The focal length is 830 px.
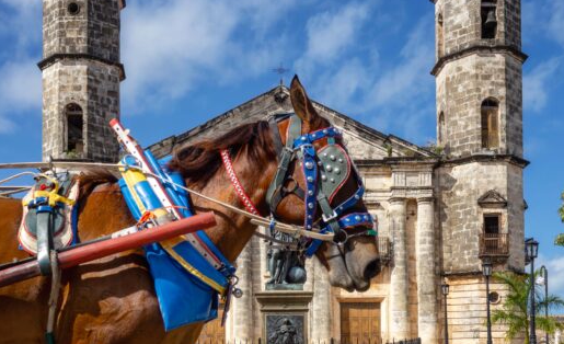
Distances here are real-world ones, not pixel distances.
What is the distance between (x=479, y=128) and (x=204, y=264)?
28808mm

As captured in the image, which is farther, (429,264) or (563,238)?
(429,264)

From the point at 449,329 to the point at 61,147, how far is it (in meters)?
15.8

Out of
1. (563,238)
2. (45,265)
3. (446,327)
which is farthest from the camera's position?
(446,327)

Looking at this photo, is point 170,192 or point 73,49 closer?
point 170,192

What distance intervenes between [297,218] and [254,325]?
27.9 metres

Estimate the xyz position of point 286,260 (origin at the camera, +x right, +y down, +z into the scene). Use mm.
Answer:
(23, 469, 4444)

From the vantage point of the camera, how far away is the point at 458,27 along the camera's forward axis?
3231cm

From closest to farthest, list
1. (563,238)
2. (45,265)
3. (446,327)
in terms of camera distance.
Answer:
(45,265)
(563,238)
(446,327)

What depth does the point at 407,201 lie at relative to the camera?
32.5m

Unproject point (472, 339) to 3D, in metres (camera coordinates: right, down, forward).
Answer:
(6.86, 6.01, 30.22)

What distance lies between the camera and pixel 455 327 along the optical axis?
30.8m

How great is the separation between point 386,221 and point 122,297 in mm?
29338

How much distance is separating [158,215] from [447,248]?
2931 centimetres

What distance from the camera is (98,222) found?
3.72 metres

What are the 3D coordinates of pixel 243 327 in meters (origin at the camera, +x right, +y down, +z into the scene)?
(-1.42, 5.75, 30.99)

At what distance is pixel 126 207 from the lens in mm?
3782

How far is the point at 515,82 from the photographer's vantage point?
32.0 m

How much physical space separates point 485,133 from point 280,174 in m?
29.4

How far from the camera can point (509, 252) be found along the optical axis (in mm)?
30447

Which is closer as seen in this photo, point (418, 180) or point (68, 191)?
point (68, 191)

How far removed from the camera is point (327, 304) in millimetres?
31224

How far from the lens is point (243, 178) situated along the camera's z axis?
13.0ft
